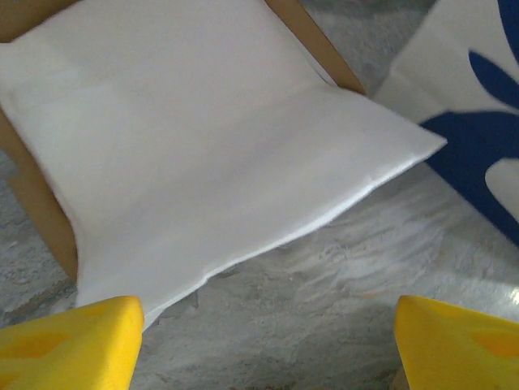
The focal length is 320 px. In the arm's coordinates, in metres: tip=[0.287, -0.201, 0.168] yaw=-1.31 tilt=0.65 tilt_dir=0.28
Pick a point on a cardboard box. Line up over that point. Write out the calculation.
Cardboard box: at (20, 15)
Going straight down, the gripper lands at: (271, 283)
Gap right in the image ≈ -0.187 m
Gap up in the image ≈ 0.197 m
Image right, in the arm's axes = (cos(yaw), sin(yaw)) = (cos(-1.31), sin(-1.31)) = (0.258, -0.966)
Image up, in the arm's axes = (-sin(yaw), cos(yaw)) = (0.966, 0.258)
Move = gap right * image right + gap up * image up = -0.187 * (0.258, -0.966) + 0.197 * (0.966, 0.258) = (0.142, 0.231) m
New position = tip + move = (0.287, -0.201) + (0.142, 0.231) = (0.429, 0.030) m
Length of the move = sqrt(0.142^2 + 0.231^2) = 0.271 m
Lined up already (within 0.02 m)? 0.271 >= 0.02, so no
